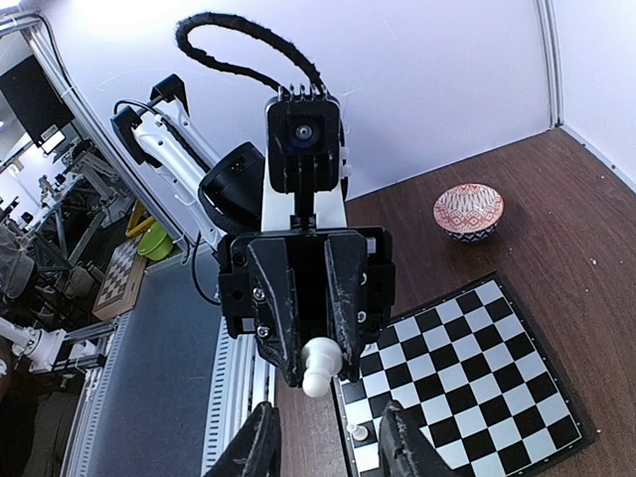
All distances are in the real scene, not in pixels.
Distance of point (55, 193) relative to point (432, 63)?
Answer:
149.4 in
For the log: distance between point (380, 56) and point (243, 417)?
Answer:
27.0 in
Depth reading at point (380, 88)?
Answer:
24.9 in
